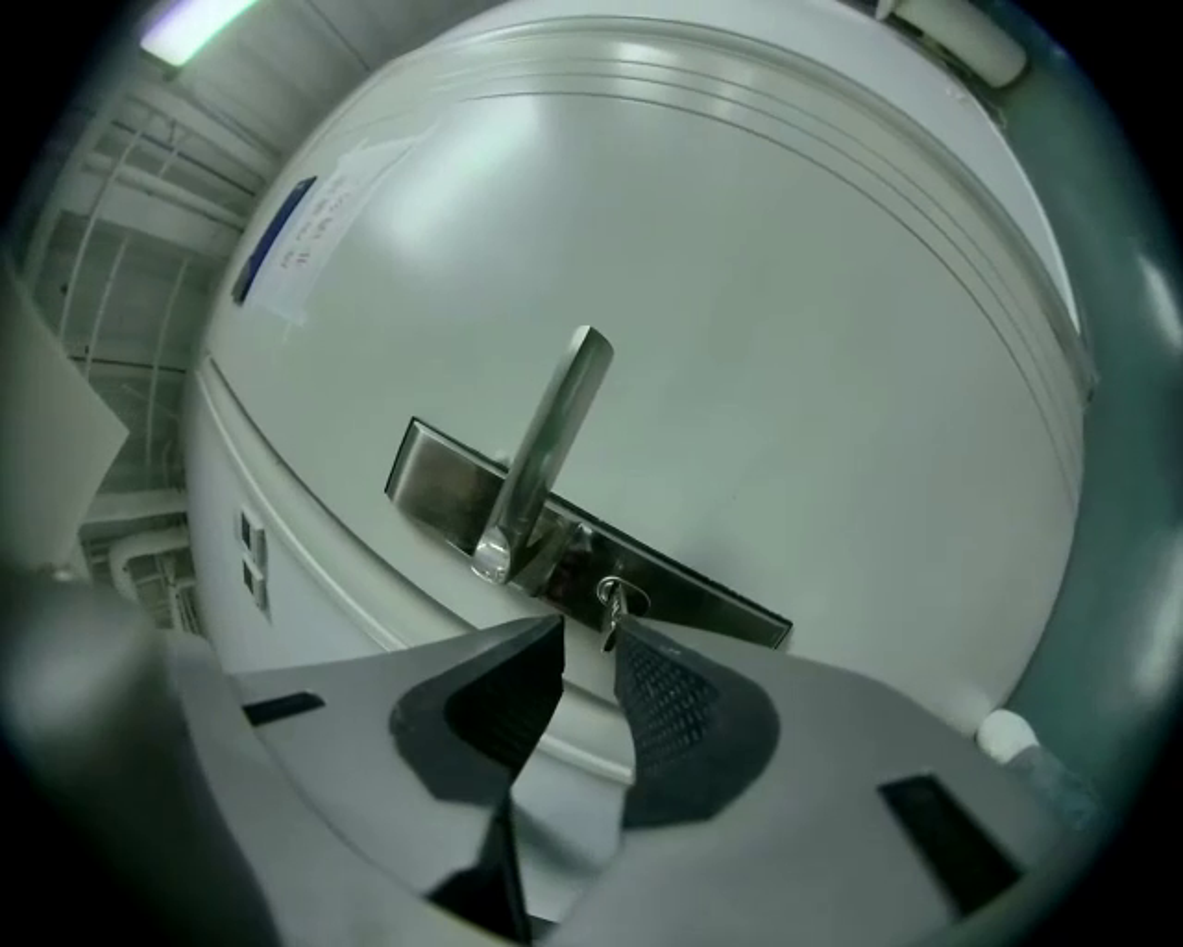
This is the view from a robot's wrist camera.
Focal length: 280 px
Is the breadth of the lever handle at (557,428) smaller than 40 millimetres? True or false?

true

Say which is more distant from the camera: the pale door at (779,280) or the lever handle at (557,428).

the pale door

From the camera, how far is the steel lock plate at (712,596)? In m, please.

0.17 metres

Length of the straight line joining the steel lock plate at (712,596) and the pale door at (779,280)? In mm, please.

235 millimetres

